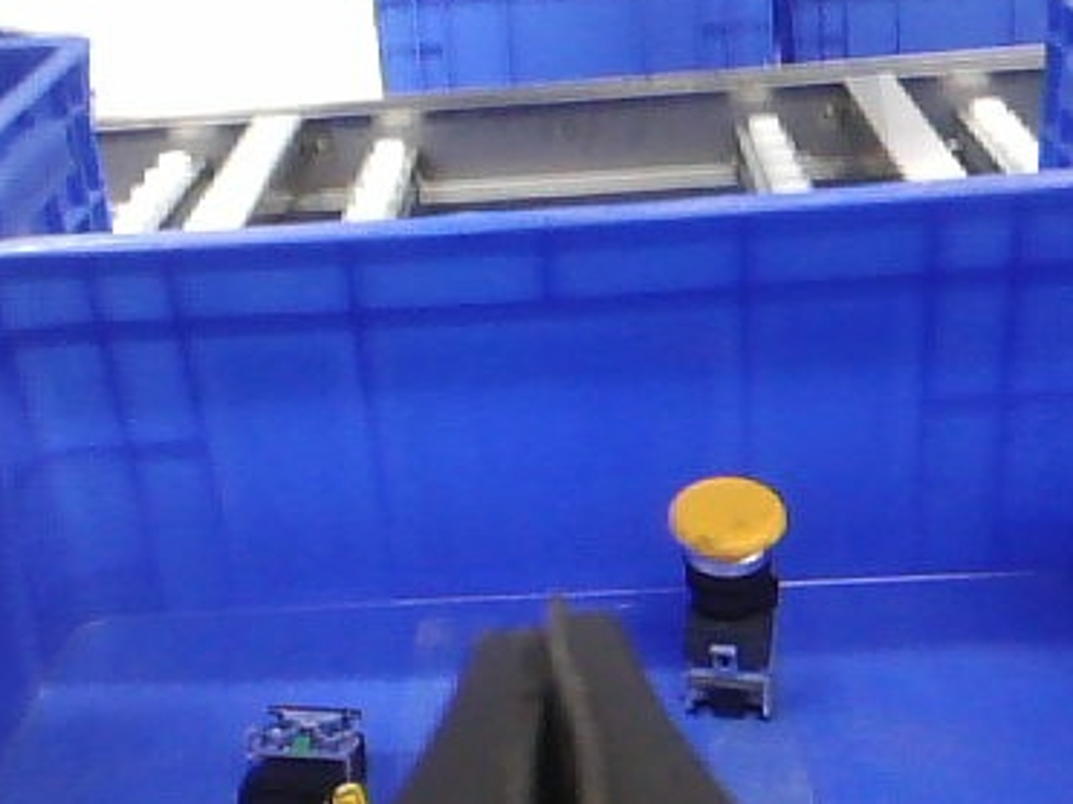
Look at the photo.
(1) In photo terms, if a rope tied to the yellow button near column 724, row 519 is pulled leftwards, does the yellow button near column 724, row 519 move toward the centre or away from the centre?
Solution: Toward the centre.
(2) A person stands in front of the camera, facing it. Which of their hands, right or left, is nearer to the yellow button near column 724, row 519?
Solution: Left.
